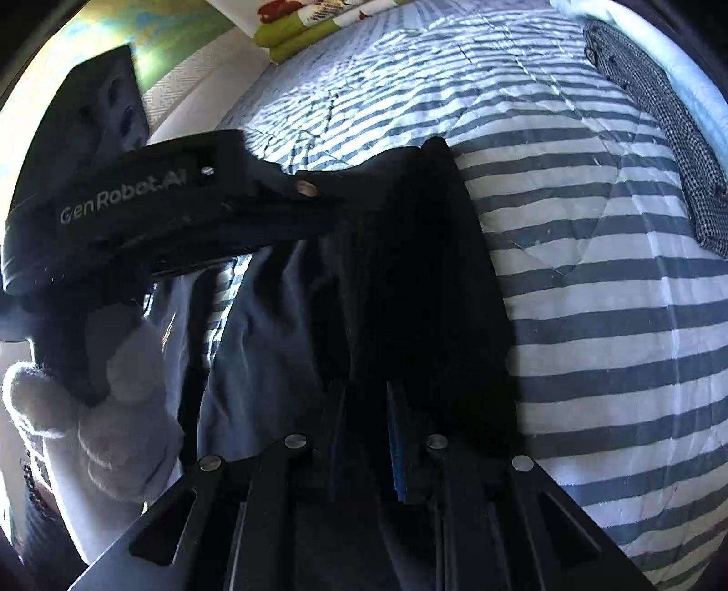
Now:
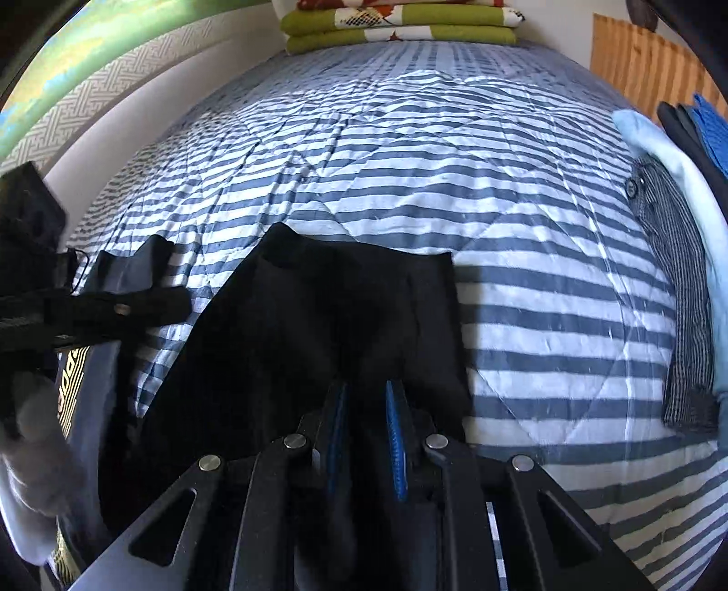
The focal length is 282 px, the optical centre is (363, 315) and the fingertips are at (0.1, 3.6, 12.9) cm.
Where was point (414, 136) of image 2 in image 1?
[390, 83]
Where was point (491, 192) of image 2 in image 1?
[455, 95]
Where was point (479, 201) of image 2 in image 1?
[447, 106]
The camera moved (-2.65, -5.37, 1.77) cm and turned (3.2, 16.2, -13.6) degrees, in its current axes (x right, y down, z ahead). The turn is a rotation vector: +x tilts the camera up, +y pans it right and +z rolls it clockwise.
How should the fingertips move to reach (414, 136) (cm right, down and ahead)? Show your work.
In image 1: (390, 83)
Lens distortion: too large to triangulate
Depth by eye ≈ 20.1 cm
Right of the camera ≈ 4.3 cm
Down from the camera ≈ -15.3 cm
From the fingertips = (right, down, depth) - fingertips = (4.3, -15.3, 20.1) - (0.1, 3.6, 12.9) = (4.2, -18.9, 7.2) cm
Between the fingers? no
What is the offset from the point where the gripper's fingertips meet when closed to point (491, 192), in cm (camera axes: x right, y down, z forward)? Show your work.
In image 1: (455, 95)
Lens distortion: too large to triangulate
Depth by eye ≈ 15.5 cm
Right of the camera ≈ 8.2 cm
Down from the camera ≈ -8.0 cm
From the fingertips = (right, down, depth) - fingertips = (8.2, -8.0, 15.5) - (0.1, 3.6, 12.9) = (8.1, -11.6, 2.6) cm
Between the fingers? no
